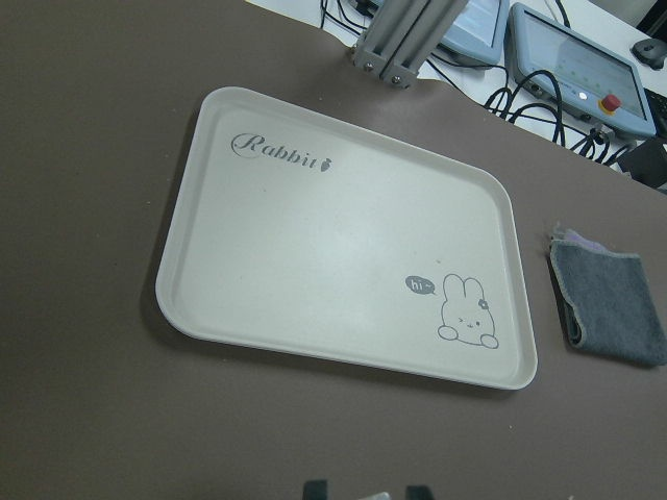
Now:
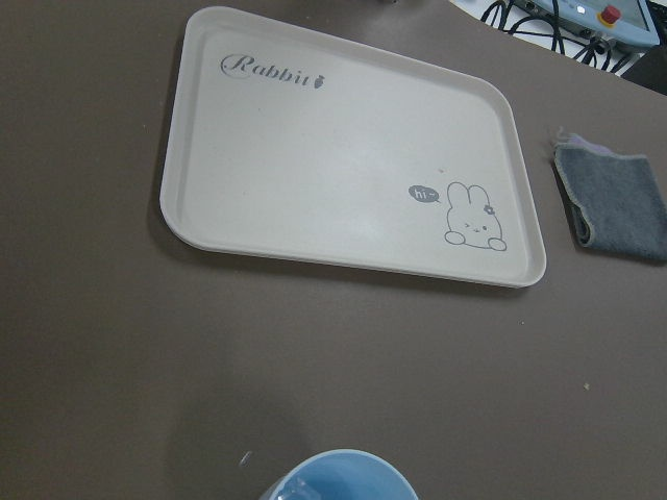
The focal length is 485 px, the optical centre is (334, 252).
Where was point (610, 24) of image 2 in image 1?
[610, 112]
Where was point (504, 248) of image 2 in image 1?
[496, 346]
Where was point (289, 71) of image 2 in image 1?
[297, 153]
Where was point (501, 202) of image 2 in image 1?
[496, 297]
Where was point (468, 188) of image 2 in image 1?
[464, 280]
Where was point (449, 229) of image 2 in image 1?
[443, 323]
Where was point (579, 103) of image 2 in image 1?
[577, 197]
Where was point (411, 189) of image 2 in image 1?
[407, 279]
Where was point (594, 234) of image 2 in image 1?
[585, 336]
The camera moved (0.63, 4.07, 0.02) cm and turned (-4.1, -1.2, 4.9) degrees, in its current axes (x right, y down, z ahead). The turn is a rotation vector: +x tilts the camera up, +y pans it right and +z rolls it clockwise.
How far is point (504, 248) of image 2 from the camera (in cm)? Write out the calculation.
Same point in image 1: (496, 346)
Lens distortion: small
Without the rotation = (496, 346) rotated by (4.1, 1.2, -4.9) degrees = (512, 297)
Disparity in y = 297 − 248 = 49 px
Pixels from centre = 297 − 252 = 45 px
Depth = (focal length × move down − pixels from centre × move ahead) ÷ disparity = (485 × 4.07 − 45 × 0.02) ÷ 49 = (1973.95 − 0.9) ÷ 49 = 1973.05 ÷ 49 = 40.3 cm
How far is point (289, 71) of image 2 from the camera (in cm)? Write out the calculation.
Same point in image 1: (297, 153)
Lens distortion: small
Without the rotation = (297, 153) rotated by (4.1, 1.2, -4.9) degrees = (297, 120)
Disparity in y = 120 − 71 = 49 px
Pixels from centre = 120 − 252 = -132 px
Depth = (focal length × move down − pixels from centre × move ahead) ÷ disparity = (485 × 4.07 − (-132) × 0.02) ÷ 49 = (1973.95 − (-2.64)) ÷ 49 = 1976.59 ÷ 49 = 40.3 cm
